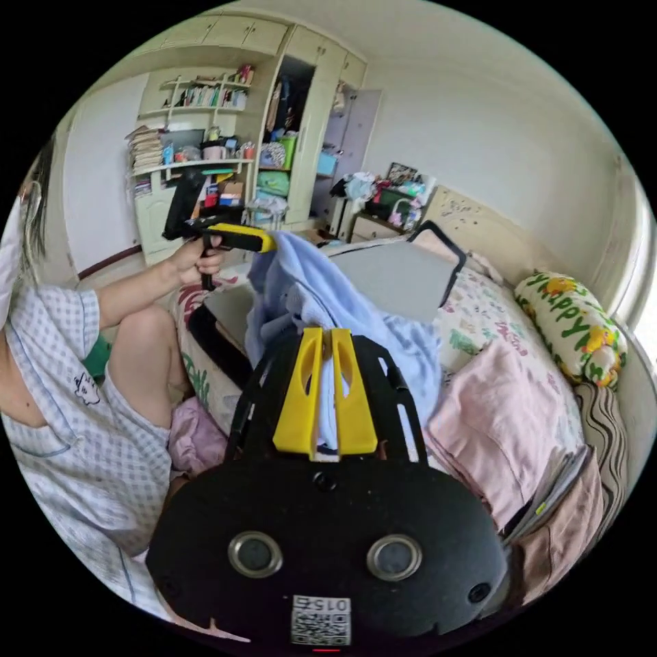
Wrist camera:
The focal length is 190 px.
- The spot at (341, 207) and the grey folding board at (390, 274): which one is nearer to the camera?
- Looks like the grey folding board at (390, 274).
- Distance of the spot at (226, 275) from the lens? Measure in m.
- Looks like 0.484 m.
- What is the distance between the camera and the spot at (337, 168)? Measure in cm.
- That's 212.9 cm.
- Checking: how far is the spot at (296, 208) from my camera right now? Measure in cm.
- Maybe 215.5 cm.
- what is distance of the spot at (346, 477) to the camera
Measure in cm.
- Approximately 4.5 cm.
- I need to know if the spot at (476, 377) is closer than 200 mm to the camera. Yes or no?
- no
